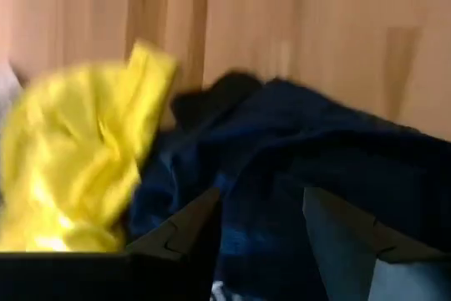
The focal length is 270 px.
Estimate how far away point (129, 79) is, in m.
0.280
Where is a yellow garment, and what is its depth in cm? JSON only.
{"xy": [81, 128], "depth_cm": 26.1}
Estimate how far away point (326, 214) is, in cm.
8.2
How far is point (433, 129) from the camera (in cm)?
26.9
